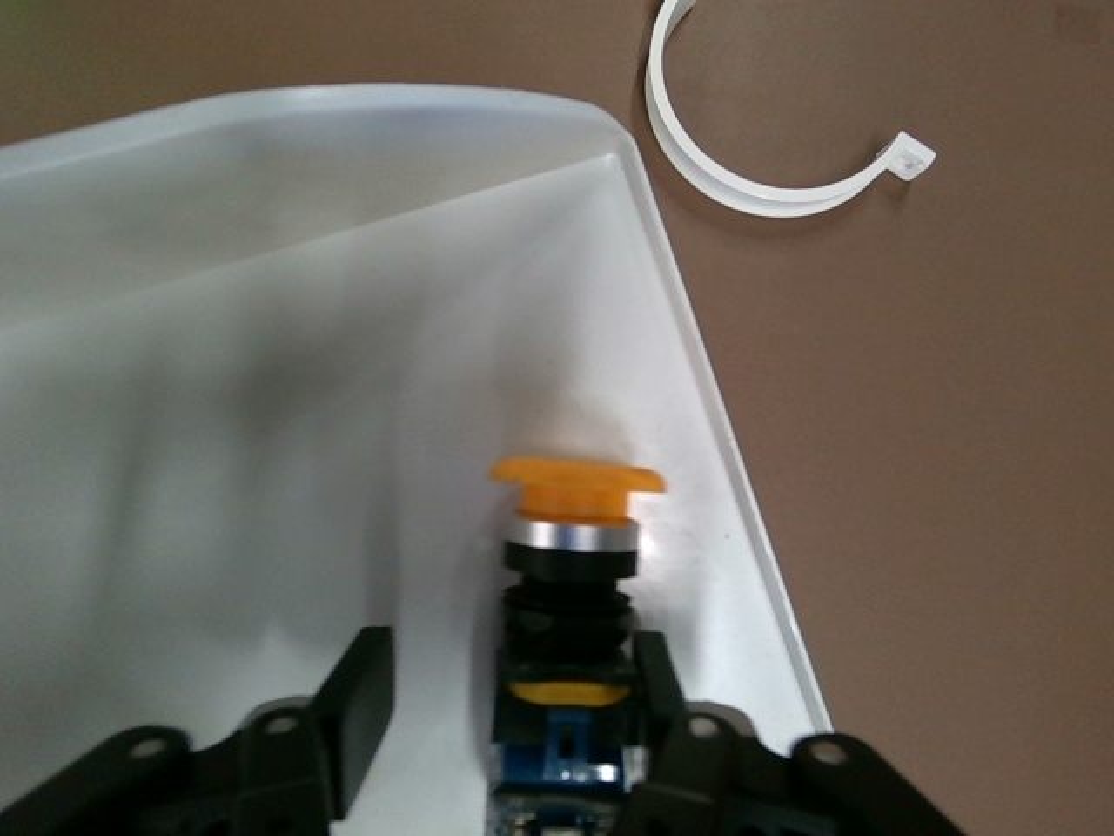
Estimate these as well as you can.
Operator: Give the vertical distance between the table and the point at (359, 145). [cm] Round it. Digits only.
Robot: 23
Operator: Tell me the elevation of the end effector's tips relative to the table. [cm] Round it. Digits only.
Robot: 20
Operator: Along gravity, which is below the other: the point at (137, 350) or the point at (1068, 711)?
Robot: point at (1068, 711)
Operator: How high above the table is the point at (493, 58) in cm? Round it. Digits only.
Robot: 0
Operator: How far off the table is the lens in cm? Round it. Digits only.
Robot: 37
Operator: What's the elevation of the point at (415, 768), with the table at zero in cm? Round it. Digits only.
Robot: 20
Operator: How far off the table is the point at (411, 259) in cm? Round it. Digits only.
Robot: 20
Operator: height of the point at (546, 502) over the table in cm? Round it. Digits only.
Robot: 22
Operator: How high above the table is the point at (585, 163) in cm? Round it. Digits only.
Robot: 20
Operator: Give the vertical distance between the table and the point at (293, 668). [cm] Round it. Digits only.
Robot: 21
